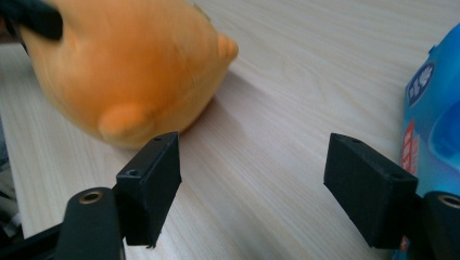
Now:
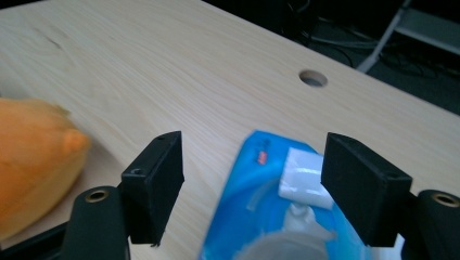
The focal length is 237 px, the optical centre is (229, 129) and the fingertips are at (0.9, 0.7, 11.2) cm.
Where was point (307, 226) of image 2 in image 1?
out of view
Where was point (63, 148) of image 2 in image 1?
[219, 50]
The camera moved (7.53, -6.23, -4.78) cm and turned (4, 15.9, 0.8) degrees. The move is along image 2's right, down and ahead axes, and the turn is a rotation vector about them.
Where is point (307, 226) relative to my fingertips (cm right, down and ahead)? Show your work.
In image 1: out of view, so can't triangulate
Estimated depth ≈ 15.8 cm
Right of the camera = (x − centre x) × depth ÷ focal length = (307 − 229) × 15.8 ÷ 237 = 5.2 cm
Down from the camera = (y − centre y) × depth ÷ focal length = (226 − 129) × 15.8 ÷ 237 = 6.5 cm
Offset = (right, down, depth) − fingertips = (5.2, 6.5, 15.8) − (0.9, 0.7, 11.2) = (4.3, 5.8, 4.6) cm
If I closed now, would that point be between the fingertips? no
